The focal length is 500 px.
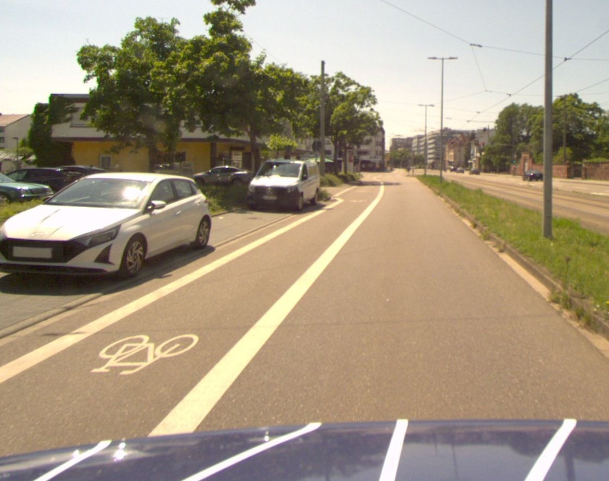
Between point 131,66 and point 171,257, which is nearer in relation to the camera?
point 171,257

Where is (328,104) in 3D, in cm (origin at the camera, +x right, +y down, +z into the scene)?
(271, -1413, 5072)

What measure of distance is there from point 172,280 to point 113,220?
1309 mm

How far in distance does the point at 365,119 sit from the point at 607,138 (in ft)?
159

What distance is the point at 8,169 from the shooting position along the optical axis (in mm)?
45932

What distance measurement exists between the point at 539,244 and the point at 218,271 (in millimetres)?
5555

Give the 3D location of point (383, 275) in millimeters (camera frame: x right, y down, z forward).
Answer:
(1258, 534, 7632)

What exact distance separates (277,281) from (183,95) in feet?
53.9

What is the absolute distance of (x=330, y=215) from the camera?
58.0 feet

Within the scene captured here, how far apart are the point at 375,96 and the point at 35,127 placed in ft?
93.0

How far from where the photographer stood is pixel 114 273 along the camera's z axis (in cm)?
745

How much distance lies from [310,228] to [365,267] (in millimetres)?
5806

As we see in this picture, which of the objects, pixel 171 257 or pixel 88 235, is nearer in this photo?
pixel 88 235

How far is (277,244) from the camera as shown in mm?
11500

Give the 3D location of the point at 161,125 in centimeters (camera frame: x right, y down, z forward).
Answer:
(-728, -624, 2783)

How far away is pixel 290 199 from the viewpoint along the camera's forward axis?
1790 cm

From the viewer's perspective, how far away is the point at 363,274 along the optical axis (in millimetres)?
8018

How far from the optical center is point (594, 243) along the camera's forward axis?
8263mm

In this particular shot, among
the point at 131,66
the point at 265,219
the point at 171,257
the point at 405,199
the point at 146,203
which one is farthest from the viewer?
the point at 131,66

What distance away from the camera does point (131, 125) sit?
89.6ft

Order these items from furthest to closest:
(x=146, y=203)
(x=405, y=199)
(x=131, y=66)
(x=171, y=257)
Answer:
(x=131, y=66) > (x=405, y=199) > (x=171, y=257) > (x=146, y=203)

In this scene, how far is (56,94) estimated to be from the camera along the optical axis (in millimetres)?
41912

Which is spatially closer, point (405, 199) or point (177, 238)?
point (177, 238)
